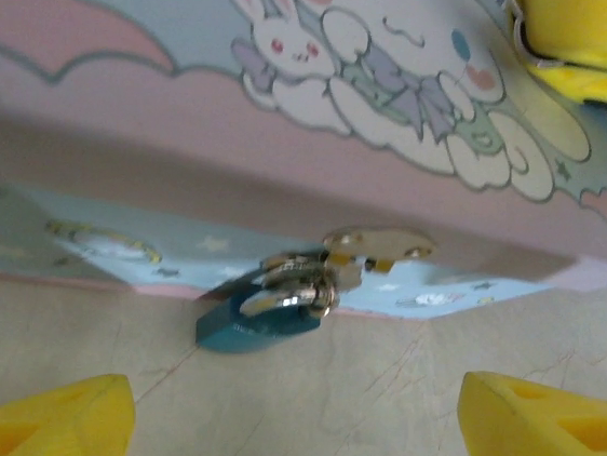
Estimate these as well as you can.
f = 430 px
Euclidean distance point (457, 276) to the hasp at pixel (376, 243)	37 mm
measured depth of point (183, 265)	89 mm
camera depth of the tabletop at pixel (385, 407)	139 mm
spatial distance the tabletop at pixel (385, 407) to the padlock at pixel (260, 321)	67 mm
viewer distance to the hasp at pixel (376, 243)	73 mm
